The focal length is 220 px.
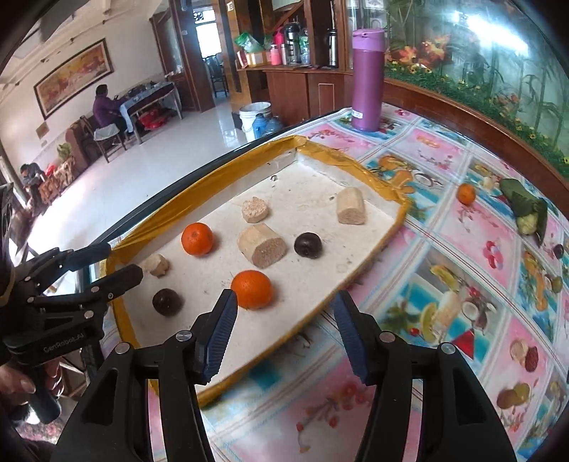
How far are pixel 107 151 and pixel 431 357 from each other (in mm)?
4278

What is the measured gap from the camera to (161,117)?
304.7 cm

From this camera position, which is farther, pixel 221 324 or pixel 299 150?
pixel 299 150

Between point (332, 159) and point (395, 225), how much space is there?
0.404 ft

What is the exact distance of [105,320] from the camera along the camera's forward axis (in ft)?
0.57

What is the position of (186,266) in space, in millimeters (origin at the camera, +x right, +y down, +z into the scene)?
(-104, 31, 219)

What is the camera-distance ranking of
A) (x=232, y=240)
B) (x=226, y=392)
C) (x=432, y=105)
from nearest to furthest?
(x=226, y=392) → (x=232, y=240) → (x=432, y=105)

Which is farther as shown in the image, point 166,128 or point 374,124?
point 166,128

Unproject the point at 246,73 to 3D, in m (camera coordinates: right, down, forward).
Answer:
(-0.332, -1.489, 1.553)

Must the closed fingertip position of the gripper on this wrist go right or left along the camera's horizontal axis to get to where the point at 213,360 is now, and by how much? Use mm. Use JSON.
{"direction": "left", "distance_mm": 27}

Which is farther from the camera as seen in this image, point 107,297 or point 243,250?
point 243,250

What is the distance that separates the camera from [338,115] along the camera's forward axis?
0.42 metres

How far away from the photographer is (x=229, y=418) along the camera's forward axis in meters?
0.12

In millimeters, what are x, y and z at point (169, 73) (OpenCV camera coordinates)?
(-2268, -3287, 3001)

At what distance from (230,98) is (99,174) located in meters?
2.27

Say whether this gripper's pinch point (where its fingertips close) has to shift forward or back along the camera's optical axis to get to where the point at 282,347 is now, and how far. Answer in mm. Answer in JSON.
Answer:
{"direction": "forward", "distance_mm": 32}

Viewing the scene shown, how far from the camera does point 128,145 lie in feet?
8.98

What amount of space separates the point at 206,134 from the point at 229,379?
279.0 cm

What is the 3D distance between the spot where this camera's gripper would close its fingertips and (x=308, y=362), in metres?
0.07

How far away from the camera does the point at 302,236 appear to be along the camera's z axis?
8.10 inches

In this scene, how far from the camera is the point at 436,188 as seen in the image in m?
0.26

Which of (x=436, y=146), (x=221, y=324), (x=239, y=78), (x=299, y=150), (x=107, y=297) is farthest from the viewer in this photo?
(x=239, y=78)

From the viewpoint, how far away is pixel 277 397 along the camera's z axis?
0.443 feet

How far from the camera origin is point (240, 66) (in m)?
1.48

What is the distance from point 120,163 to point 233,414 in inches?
134.81

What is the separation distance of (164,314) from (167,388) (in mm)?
152

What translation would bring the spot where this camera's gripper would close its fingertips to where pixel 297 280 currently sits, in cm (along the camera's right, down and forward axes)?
(1.3, 0.3, 6.8)
